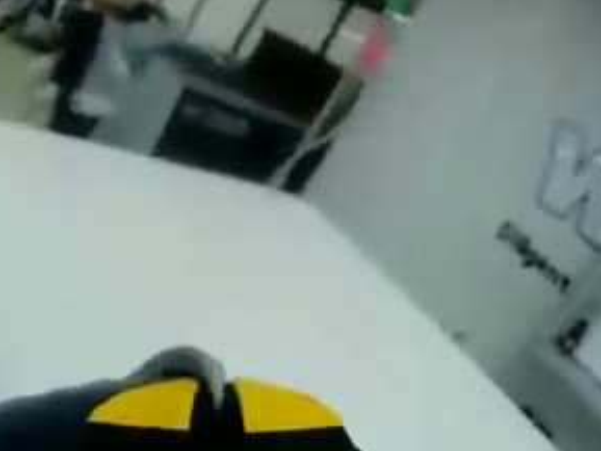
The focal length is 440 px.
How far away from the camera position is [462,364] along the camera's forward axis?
72.4 cm

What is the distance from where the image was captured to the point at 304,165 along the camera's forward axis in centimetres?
279.2

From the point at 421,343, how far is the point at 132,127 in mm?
1915

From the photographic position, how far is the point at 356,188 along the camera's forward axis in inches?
105.92

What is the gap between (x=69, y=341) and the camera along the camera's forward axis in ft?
0.939

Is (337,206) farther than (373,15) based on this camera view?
No

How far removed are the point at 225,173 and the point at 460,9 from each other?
1.750 metres

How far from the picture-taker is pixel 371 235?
266.5cm

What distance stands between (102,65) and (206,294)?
7.352ft

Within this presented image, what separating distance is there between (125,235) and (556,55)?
2.543 m

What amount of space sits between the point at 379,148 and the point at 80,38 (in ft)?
6.615

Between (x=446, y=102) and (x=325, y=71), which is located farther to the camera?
(x=325, y=71)

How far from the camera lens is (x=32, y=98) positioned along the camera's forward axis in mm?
2465

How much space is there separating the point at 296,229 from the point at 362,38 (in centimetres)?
311.5

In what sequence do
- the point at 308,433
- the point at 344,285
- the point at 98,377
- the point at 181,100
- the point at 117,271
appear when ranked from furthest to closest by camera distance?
1. the point at 181,100
2. the point at 344,285
3. the point at 117,271
4. the point at 98,377
5. the point at 308,433

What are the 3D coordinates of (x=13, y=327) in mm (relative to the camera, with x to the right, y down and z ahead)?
(-196, 78, 258)

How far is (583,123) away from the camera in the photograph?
6.707 ft

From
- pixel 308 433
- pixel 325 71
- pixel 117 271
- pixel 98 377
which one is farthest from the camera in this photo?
pixel 325 71

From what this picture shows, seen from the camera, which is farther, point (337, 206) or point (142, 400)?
point (337, 206)

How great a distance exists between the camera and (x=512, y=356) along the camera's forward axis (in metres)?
2.164

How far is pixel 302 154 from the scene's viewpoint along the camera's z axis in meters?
2.706

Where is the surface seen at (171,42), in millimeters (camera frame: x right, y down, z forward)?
(-651, -958, 2096)

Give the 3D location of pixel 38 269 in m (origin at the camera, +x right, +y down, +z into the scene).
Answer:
(-0.217, 0.042, 0.323)
